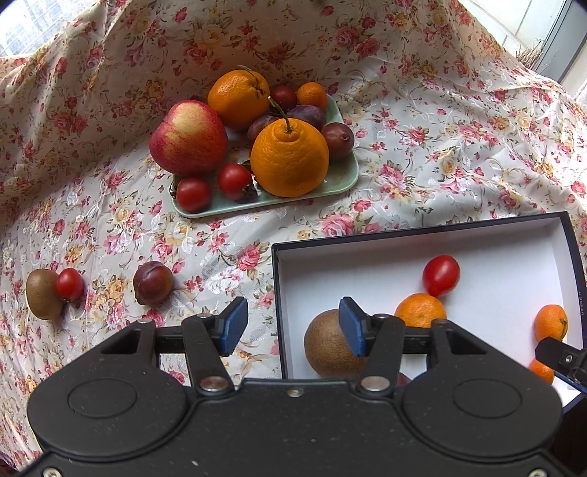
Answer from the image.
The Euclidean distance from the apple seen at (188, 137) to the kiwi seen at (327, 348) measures 19.7 cm.
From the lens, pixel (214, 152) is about 23.1 cm away.
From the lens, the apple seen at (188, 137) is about 20.8 cm away.
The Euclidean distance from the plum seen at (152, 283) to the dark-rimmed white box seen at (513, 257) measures 34.6 cm.
